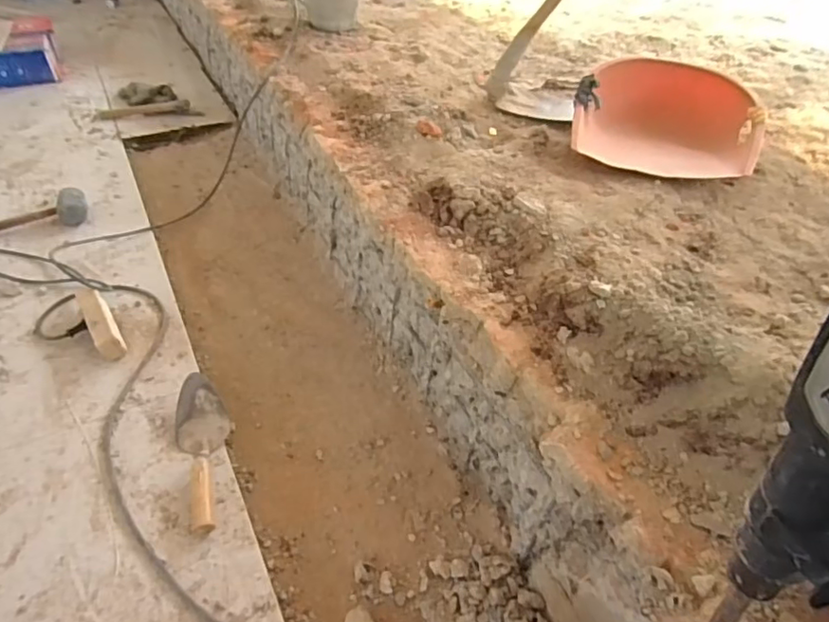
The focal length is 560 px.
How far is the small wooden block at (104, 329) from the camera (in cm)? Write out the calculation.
Edges: (84, 288), (117, 360)
Real size ~ 16.5 cm
Size in pixels = sqrt((117 - 84)**2 + (360 - 288)**2) = 79 px
Depth = focal length * real size / size in pixels = 560 * 16.5 / 79 = 117.0 cm
